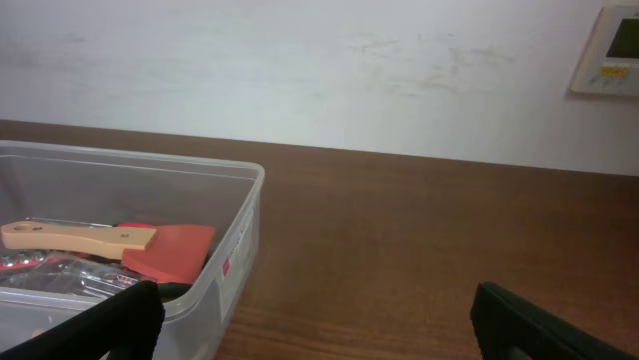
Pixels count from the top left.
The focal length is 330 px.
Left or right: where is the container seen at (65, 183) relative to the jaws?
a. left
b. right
a.
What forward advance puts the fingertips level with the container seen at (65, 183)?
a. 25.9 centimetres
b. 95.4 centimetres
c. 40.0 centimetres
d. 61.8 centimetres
a.
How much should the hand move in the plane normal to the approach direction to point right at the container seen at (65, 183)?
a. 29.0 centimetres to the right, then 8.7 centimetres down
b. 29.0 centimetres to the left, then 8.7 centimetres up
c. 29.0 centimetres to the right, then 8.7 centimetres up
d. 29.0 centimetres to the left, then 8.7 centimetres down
d.
